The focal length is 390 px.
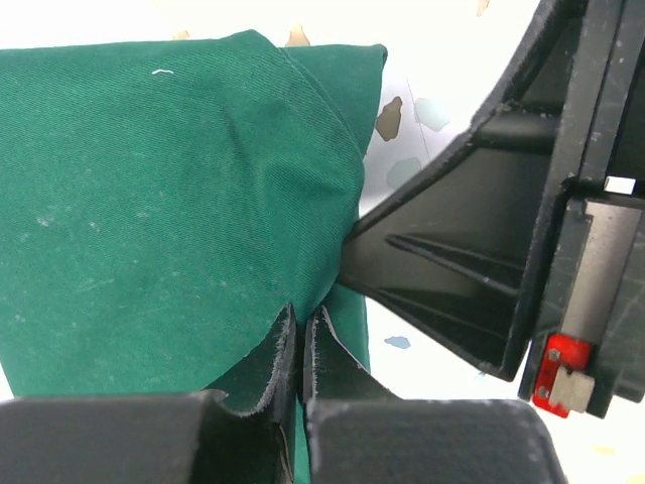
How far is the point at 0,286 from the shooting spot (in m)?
0.16

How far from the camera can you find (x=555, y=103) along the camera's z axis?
0.09m

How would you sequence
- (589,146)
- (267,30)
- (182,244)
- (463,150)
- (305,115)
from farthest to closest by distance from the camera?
1. (267,30)
2. (182,244)
3. (305,115)
4. (463,150)
5. (589,146)

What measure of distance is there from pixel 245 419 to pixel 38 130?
14.5cm

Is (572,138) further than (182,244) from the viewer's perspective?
No

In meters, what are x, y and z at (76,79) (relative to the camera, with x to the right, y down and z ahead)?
(-0.083, -0.055, 0.128)

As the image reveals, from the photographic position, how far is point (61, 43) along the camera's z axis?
0.628 ft

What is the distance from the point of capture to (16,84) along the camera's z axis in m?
0.13

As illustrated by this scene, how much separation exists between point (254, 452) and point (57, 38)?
0.743ft

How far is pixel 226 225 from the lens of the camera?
142 millimetres

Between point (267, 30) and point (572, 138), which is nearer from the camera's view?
point (572, 138)

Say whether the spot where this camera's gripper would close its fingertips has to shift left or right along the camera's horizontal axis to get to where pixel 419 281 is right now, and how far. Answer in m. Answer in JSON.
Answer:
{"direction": "right", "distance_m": 0.037}

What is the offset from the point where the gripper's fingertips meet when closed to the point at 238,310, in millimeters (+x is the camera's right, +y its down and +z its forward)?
(-28, 1, 6)

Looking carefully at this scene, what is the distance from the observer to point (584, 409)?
0.262ft

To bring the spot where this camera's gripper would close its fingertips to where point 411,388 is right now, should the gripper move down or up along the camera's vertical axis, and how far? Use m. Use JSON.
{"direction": "down", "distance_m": 0.067}

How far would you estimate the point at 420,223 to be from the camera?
121 millimetres

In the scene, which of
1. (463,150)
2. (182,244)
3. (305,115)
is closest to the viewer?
(463,150)

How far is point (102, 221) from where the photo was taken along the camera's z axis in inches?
5.81

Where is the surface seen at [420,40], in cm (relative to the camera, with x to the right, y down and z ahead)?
(4.1, -9.1, 17.4)

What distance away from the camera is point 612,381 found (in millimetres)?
76

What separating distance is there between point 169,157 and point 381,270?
8.3cm

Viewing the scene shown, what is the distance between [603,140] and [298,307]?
9.7cm

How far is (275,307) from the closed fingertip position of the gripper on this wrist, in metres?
0.01

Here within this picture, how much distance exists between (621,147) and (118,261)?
6.38 inches

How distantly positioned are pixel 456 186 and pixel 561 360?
52 mm

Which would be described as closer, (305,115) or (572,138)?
(572,138)

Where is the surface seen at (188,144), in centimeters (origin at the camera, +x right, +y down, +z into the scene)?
(-4.8, -3.5, 13.4)
